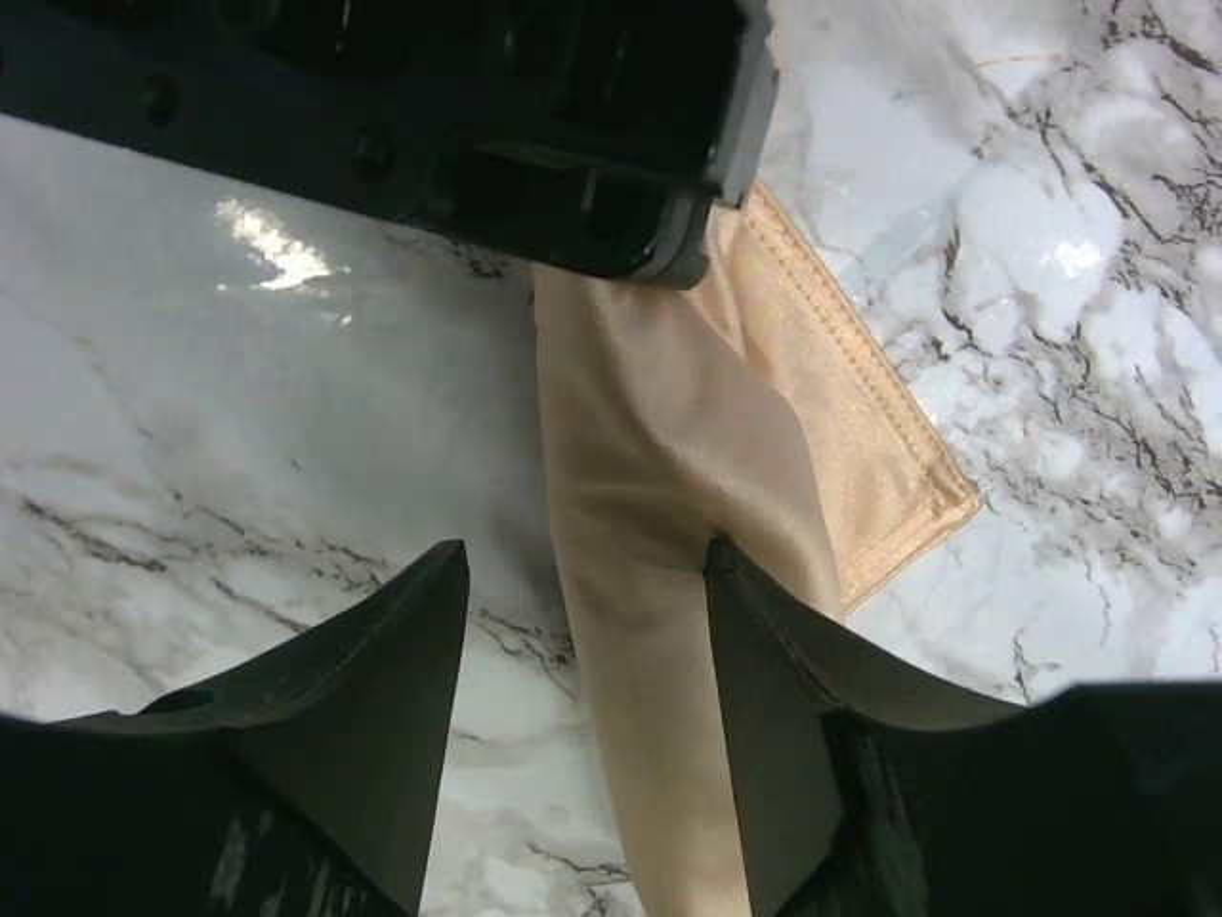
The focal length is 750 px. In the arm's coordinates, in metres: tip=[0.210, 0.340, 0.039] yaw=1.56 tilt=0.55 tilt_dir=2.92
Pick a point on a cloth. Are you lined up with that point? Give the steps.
Cloth: at (736, 409)
Spot straight below the gripper: (585, 561)
Error right in the picture ≈ 0.030 m
Error up in the picture ≈ 0.030 m
Picture right, in the arm's axes = (cos(yaw), sin(yaw)) = (cos(1.56), sin(1.56)) = (0.011, 1.000)
Picture up, in the arm's axes = (-sin(yaw), cos(yaw)) = (-1.000, 0.011)
Move = error right * picture right + error up * picture up = 0.030 * (0.011, 1.000) + 0.030 * (-1.000, 0.011) = (-0.030, 0.030) m
Goal = tip + move = (0.210, 0.340) + (-0.030, 0.030) = (0.180, 0.370) m
Length of the move = sqrt((-0.030)^2 + 0.030^2) = 0.042 m
Lined up (within 0.02 m)? 0.042 >= 0.02, so no
